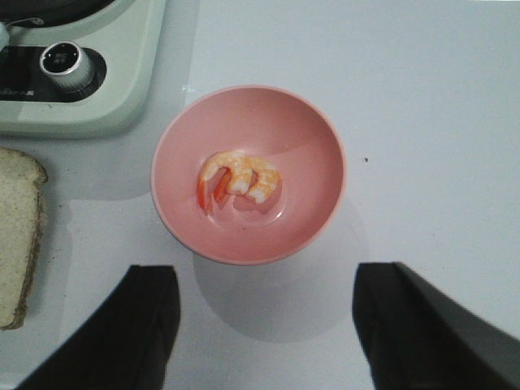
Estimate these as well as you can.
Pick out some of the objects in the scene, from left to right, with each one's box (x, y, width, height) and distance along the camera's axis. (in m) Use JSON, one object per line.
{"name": "bread slice", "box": [0, 147, 48, 183], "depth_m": 0.312}
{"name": "light green electric stove", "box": [0, 0, 166, 138], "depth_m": 0.302}
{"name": "pink bowl", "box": [151, 85, 195, 180], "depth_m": 0.316}
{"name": "cooked shrimp", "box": [197, 151, 56, 60], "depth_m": 0.314}
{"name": "cooked shrimp", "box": [246, 157, 34, 47], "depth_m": 0.318}

